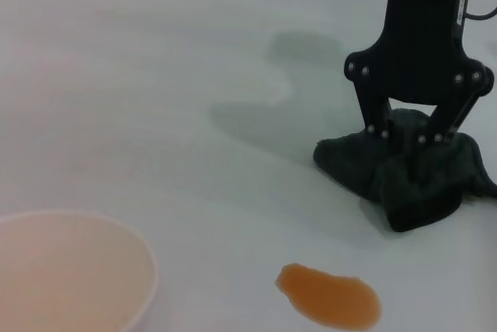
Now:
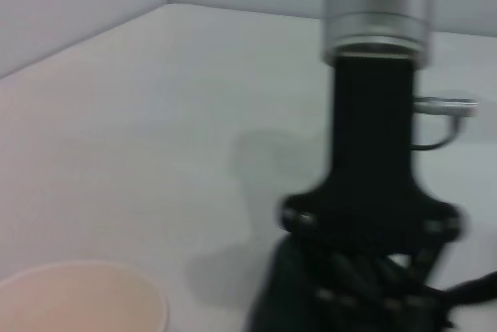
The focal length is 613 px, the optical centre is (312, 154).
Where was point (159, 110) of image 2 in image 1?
[135, 41]
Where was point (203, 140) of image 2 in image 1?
[182, 77]
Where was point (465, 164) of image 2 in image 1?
hidden
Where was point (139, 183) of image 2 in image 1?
[114, 119]
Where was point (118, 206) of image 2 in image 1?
[91, 143]
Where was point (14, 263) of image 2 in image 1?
out of view
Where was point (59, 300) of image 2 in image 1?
[34, 249]
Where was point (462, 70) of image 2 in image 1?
hidden
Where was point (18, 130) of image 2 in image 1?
out of view
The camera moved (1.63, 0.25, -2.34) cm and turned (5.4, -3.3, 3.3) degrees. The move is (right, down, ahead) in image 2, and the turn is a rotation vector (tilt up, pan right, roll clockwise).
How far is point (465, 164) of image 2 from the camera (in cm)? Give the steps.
Match in image 1: hidden, so can't triangulate
Estimated depth ≈ 51.3 cm
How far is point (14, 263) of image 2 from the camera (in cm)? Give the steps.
Match in image 1: out of view, so can't triangulate
Estimated depth ≈ 36.9 cm
